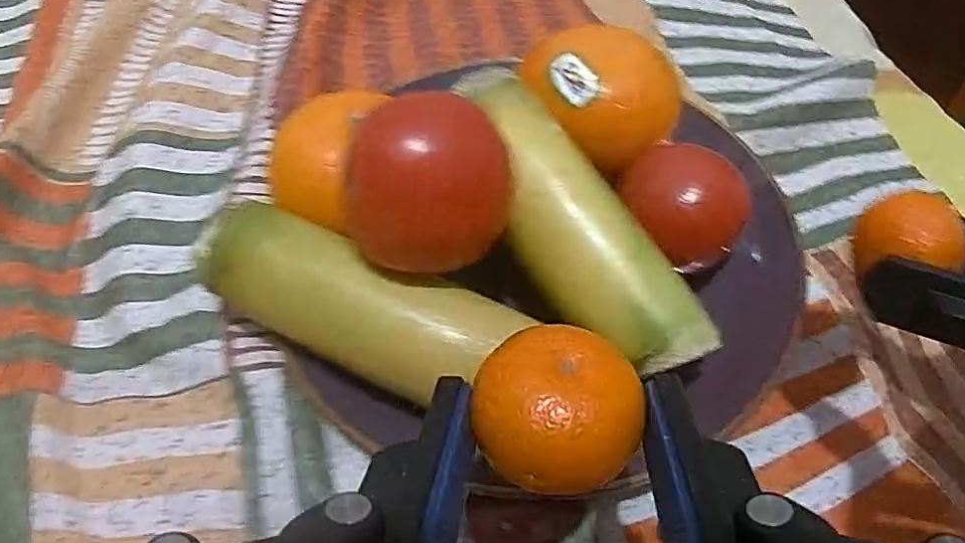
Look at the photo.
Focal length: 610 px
**For a grab at the centre of this view, which way should the robot correct to get the dark plate @ <759, 293>, right or left?
[1] left
[2] right**
2

**Going by the picture, should the dark plate @ <759, 293> be shifted right or left to make it more off-centre?
[1] right
[2] left**
1

**Suppose a sound pulse were emitted from the camera. Which would it hit sooner, the dark plum or the mandarin @ <558, 409>?
[1] the mandarin
[2] the dark plum**
1

